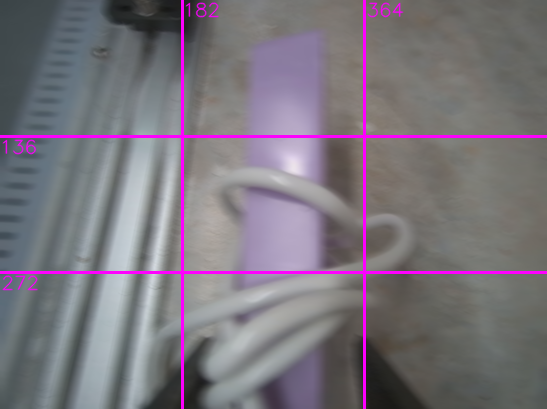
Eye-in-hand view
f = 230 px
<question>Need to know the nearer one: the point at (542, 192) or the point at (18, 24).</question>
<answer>the point at (542, 192)</answer>
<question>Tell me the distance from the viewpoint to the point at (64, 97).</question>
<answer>~198 mm</answer>
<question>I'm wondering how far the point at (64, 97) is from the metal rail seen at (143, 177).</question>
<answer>~101 mm</answer>
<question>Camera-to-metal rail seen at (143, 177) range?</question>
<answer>~172 mm</answer>
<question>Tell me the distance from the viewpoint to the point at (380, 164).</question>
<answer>~163 mm</answer>
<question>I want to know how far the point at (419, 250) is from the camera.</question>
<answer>~143 mm</answer>
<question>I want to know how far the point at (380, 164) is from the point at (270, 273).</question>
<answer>~122 mm</answer>
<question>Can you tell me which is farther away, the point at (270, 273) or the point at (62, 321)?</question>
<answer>the point at (62, 321)</answer>
